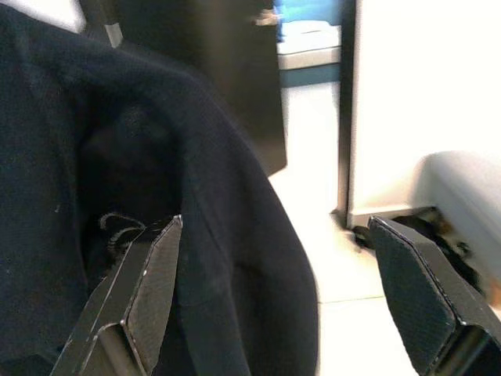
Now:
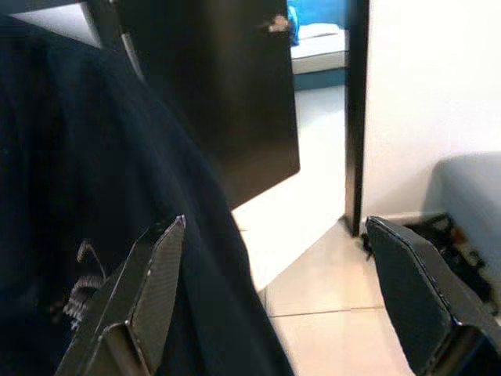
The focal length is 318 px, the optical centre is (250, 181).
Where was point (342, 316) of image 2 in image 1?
[335, 308]
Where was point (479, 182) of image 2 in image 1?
[467, 174]
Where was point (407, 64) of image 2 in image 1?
[397, 59]
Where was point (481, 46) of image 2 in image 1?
[468, 42]
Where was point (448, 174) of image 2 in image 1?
[438, 169]
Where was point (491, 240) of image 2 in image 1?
[478, 231]
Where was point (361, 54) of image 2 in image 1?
[352, 48]
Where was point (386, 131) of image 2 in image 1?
[376, 126]
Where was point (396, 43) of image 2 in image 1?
[387, 37]
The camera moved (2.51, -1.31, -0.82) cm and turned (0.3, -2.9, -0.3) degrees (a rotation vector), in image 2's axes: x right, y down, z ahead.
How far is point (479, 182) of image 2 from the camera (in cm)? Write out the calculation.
Same point in image 1: (467, 174)
Lens distortion: small
Corrected for the turn = (467, 174) rotated by (-0.3, 2.9, 0.3) degrees = (491, 177)
Parallax in x = 491 - 479 = 12 px
Pixels from centre = 491 - 250 = 241 px
Depth = (focal length * move right - pixels from centre * move ahead) / parallax = (318 * 2.51 - 241 * (-0.82)) / 12 = (798.18 - (-197.62)) / 12 = 995.8 / 12 = 83.0 cm
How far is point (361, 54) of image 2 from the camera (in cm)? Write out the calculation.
Same point in image 1: (352, 48)
Lens distortion: small
Corrected for the turn = (352, 48) rotated by (-0.3, 2.9, 0.3) degrees = (371, 48)
Parallax in x = 371 - 361 = 10 px
Pixels from centre = 371 - 250 = 121 px
Depth = (focal length * move right - pixels from centre * move ahead) / parallax = (318 * 2.51 - 121 * (-0.82)) / 10 = (798.18 - (-99.22)) / 10 = 897.4 / 10 = 89.7 cm
